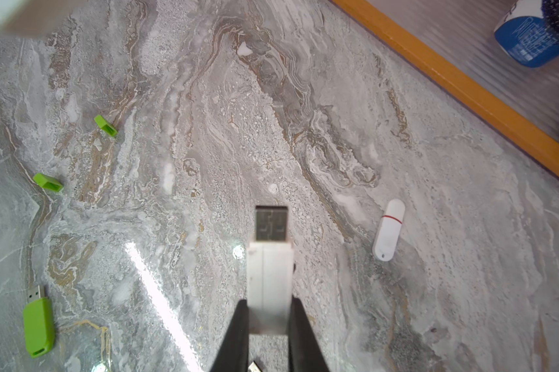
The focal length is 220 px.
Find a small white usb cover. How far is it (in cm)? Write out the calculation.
Location: (388, 229)
Endpoints: (380, 260), (397, 199)
Size in pixels = sqrt((397 - 380)^2 + (260 - 199)^2) = 63 px
Physical size: about 5.8 cm
Depth = focal length * physical size / size in pixels = 220 * 5.8 / 63 = 20.3 cm
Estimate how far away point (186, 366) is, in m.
0.19
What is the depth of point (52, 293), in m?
0.21
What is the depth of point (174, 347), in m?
0.20
